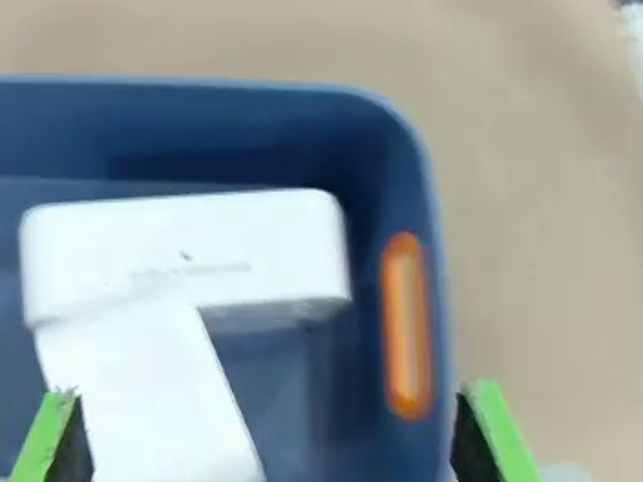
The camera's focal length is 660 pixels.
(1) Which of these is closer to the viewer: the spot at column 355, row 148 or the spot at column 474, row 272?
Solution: the spot at column 355, row 148
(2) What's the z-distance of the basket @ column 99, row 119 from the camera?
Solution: 285 millimetres
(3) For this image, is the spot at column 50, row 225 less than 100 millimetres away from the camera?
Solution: no
